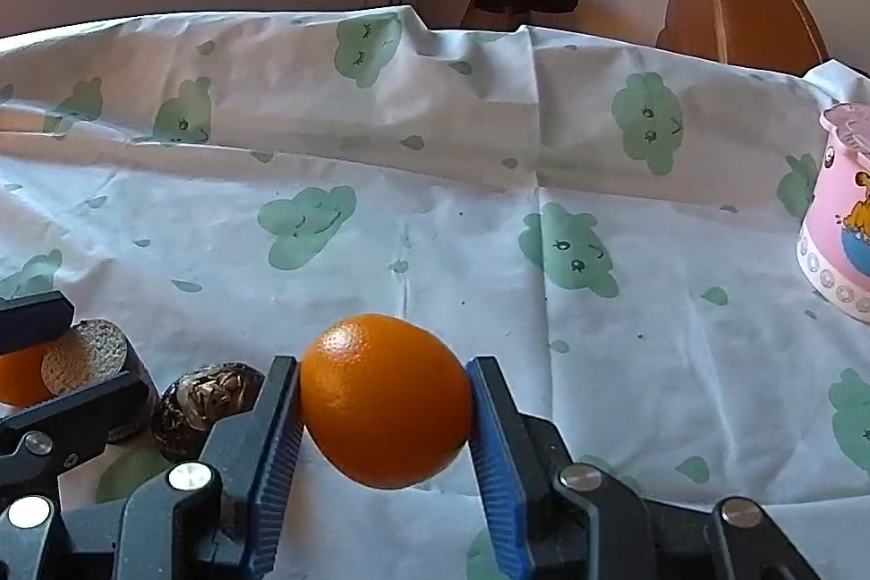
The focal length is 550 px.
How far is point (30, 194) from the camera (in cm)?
27.4
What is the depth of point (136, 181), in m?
0.293
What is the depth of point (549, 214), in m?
0.266
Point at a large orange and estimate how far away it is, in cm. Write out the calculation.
Location: (385, 395)
Edges: (317, 446), (451, 352)
Span in the image = sqrt((451 - 317)**2 + (446 - 352)**2) = 164 px
Real span ~ 3.3 cm
Distance = focal length * real span / span in the image = 550 * 3.3 / 164 = 11.1 cm
